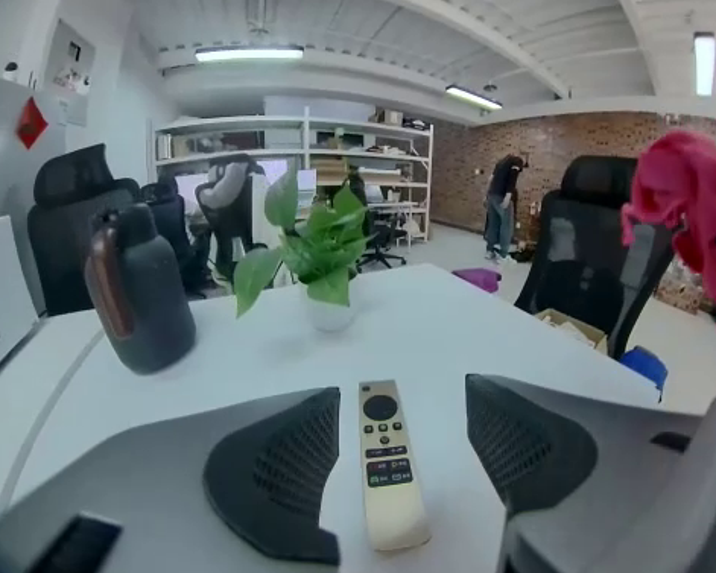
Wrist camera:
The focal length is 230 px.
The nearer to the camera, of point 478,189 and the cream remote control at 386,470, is the cream remote control at 386,470.
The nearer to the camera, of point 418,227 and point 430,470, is point 430,470.
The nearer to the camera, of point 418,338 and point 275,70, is point 418,338.
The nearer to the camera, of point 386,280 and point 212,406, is point 212,406.
